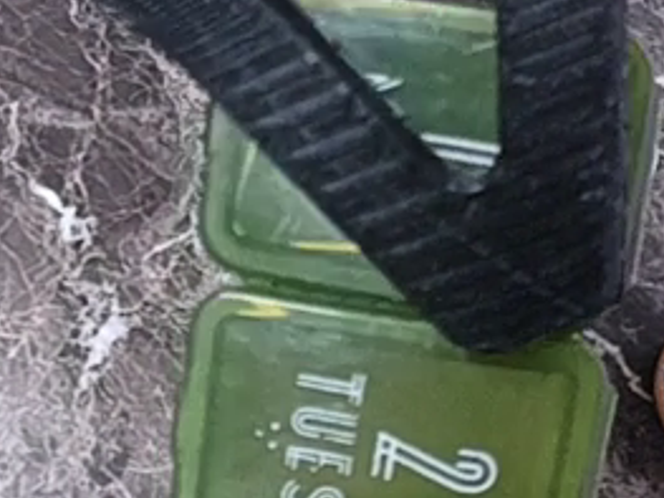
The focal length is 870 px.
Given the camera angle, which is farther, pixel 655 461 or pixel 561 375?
pixel 655 461

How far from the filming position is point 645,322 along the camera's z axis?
0.946 feet

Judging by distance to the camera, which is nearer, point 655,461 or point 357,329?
point 357,329

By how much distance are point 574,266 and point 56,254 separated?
9.41 inches

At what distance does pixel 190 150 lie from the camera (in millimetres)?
299

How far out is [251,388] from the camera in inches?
3.22

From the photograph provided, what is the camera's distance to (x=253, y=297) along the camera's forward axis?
8.3cm

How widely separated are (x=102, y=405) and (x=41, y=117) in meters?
0.11

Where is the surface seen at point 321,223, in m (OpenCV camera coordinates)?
(-0.001, -0.002, 0.083)

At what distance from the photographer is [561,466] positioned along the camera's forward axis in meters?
0.08

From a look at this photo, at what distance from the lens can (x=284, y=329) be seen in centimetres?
8.2

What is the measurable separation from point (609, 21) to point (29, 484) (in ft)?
0.79

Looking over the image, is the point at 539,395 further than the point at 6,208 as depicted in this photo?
No

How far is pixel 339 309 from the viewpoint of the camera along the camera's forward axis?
0.08 m

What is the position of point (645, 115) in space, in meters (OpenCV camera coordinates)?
(0.029, -0.012, 0.075)

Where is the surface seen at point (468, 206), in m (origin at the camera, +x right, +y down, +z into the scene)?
(0.011, -0.003, 0.069)

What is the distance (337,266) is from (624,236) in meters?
0.03

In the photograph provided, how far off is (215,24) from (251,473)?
4.2 centimetres

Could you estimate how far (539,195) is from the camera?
6.8cm

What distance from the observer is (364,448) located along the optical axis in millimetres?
81

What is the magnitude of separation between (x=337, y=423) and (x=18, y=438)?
206 millimetres
